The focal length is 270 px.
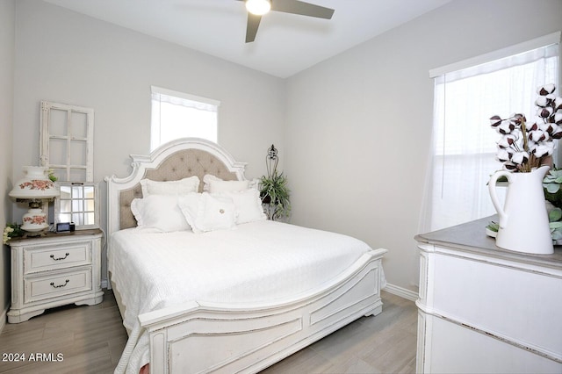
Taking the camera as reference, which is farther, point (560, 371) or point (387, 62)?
point (387, 62)

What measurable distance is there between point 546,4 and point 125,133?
3.86 meters

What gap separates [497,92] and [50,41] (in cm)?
400

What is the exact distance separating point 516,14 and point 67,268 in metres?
4.24

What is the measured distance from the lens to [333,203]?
352 cm

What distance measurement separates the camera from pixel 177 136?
10.9 feet

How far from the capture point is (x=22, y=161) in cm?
242

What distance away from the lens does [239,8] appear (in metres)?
2.56

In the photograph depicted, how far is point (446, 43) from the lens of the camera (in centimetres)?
246

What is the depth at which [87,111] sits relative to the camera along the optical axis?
8.80ft

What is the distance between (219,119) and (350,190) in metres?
1.98

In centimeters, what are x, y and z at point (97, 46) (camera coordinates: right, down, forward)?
(-190, -146, 274)

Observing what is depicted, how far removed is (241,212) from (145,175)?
3.75 ft

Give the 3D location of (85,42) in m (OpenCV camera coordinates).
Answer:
(-1.98, -1.46, 2.69)

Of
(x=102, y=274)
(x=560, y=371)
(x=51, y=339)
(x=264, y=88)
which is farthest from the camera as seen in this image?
(x=264, y=88)

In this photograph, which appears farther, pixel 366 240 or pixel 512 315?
pixel 366 240

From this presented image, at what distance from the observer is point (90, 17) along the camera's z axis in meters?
2.71

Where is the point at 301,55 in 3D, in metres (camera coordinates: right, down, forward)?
(0.27, -1.73, 3.51)

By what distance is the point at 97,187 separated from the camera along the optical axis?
271cm

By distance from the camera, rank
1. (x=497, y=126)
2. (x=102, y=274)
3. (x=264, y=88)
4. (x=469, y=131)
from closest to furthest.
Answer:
1. (x=497, y=126)
2. (x=469, y=131)
3. (x=102, y=274)
4. (x=264, y=88)

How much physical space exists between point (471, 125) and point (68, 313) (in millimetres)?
3843

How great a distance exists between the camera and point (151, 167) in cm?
302
